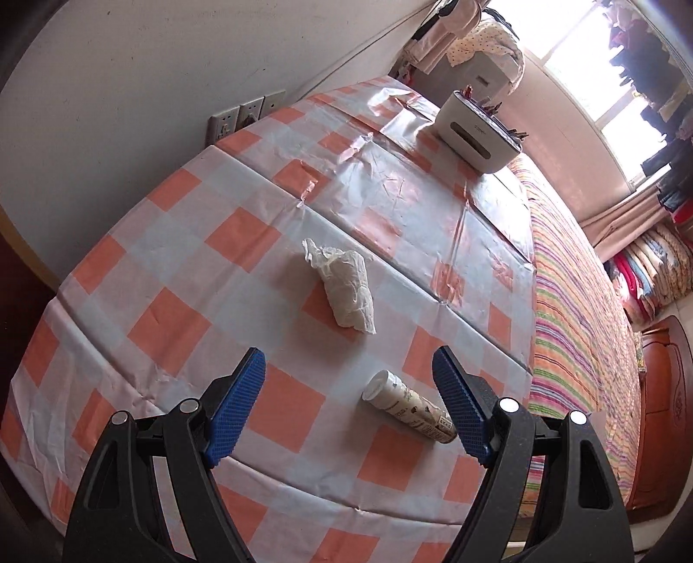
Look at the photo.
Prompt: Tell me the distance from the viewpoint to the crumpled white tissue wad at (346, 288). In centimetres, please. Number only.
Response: 22.8

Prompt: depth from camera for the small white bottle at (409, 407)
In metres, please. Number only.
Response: 0.205

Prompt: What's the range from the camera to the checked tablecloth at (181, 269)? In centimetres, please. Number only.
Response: 20.3

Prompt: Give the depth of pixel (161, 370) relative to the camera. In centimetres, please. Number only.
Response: 16.4

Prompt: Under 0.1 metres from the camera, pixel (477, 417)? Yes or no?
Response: Yes

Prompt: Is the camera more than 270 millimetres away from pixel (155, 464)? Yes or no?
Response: No

